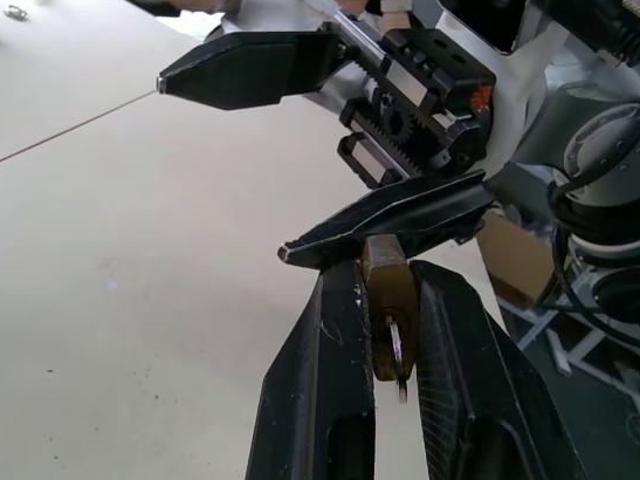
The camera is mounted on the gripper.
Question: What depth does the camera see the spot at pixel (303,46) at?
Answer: ~6.7 inches.

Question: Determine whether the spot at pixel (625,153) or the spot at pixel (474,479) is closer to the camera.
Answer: The spot at pixel (474,479).

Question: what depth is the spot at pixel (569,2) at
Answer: ~5.2 inches.

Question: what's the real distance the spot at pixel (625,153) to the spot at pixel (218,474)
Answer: ~9.2 inches.

